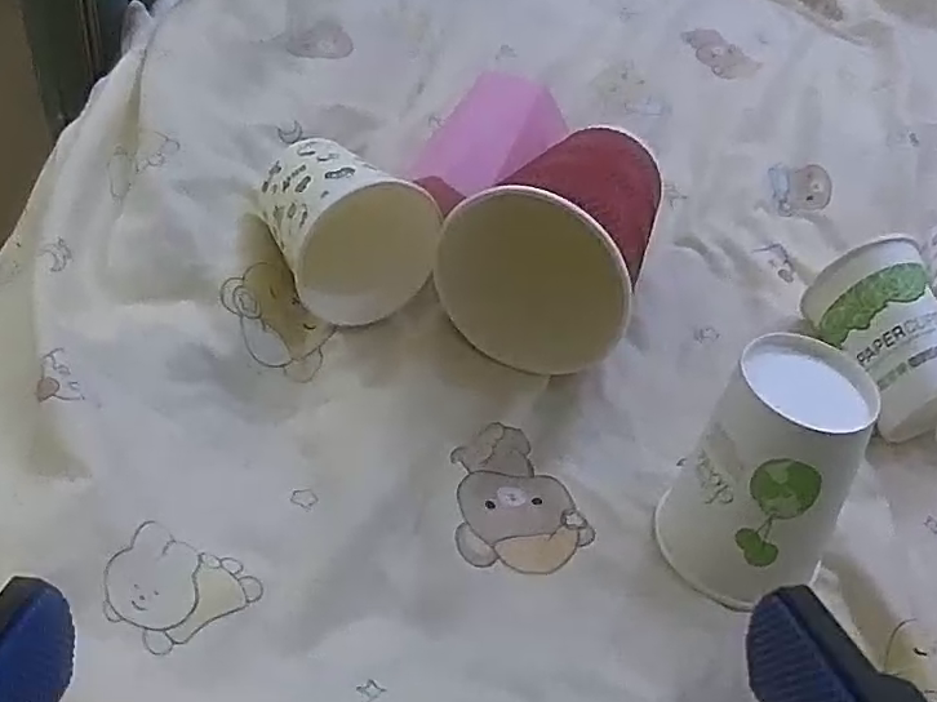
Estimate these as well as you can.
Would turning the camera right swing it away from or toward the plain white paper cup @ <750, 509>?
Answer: toward
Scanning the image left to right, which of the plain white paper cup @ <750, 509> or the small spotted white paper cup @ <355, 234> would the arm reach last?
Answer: the plain white paper cup
